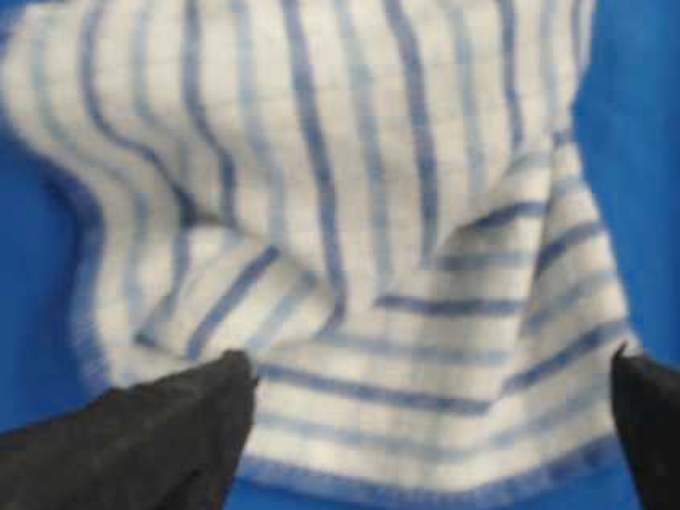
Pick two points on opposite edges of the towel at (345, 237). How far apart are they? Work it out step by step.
Real size ~ 15.5 cm
Edge pixels: (82, 237), (608, 237)
Apparent size = 608 - 82 = 526 px
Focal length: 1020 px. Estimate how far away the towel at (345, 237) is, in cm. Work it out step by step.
Depth = focal length * real size / apparent size = 1020 * 15.5 / 526 = 30.1 cm
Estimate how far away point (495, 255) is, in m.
0.296
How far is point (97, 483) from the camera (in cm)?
10.8
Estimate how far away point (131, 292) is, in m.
0.289
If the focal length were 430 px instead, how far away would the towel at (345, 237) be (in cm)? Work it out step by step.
Depth = focal length * real size / apparent size = 430 * 15.5 / 526 = 12.7 cm
